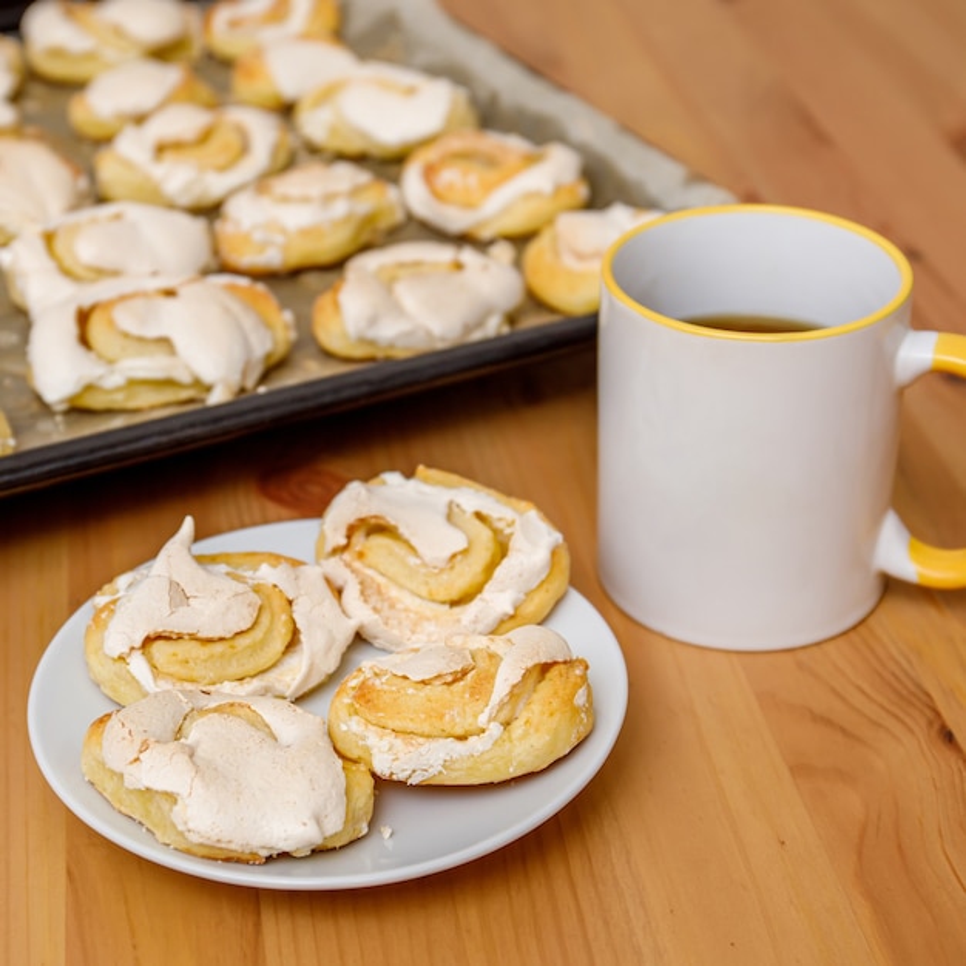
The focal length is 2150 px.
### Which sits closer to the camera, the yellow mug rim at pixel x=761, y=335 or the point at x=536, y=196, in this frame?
The yellow mug rim at pixel x=761, y=335.

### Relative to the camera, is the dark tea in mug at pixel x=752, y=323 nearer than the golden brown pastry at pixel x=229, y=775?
No.

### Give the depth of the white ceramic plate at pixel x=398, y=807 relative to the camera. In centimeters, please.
54.3 centimeters.

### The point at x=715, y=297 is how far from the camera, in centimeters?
64.1 centimeters.

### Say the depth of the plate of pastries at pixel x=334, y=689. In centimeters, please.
58.7 centimeters.

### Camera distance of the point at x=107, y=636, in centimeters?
57.3 centimeters.

